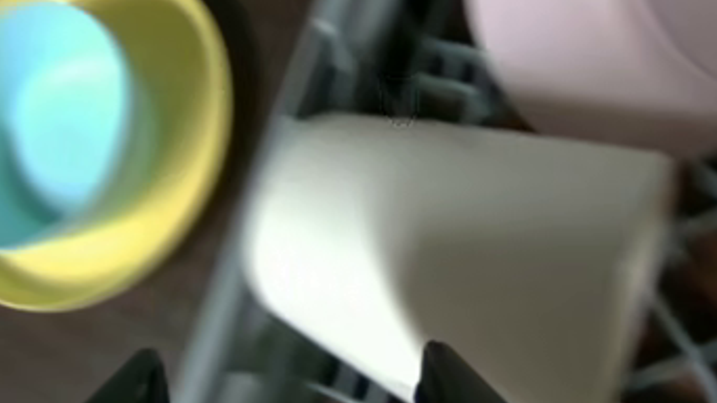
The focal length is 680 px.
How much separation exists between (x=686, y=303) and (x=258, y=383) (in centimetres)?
15.5

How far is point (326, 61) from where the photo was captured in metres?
0.22

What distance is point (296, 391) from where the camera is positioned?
26.8cm

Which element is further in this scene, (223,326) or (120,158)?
(120,158)

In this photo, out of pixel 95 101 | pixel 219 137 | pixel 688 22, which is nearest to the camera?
pixel 688 22

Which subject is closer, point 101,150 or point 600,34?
point 600,34

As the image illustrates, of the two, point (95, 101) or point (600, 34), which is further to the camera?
point (95, 101)

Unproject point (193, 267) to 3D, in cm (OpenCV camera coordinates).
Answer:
(-7.7, 3.1, 31.4)

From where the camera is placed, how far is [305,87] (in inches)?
8.32

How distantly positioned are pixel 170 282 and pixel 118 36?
0.13 m

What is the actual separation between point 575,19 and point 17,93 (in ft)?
0.94

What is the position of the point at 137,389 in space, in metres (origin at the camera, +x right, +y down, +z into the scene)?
(-0.026, 0.022, 0.078)

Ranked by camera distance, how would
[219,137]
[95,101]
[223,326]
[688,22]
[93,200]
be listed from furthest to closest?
[95,101] > [219,137] > [93,200] > [223,326] > [688,22]

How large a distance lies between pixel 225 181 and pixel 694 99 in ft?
0.66

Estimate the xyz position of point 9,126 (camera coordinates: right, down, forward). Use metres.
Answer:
(-0.188, -0.040, 0.345)

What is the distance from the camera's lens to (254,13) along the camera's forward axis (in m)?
0.33

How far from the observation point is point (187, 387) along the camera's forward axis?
0.20 meters

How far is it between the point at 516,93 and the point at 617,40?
36mm

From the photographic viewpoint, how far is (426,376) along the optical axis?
0.297 ft

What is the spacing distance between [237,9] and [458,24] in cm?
11.2

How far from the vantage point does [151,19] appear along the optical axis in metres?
0.34

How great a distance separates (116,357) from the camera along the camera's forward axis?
31.7 cm

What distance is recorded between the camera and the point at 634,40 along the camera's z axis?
180 millimetres
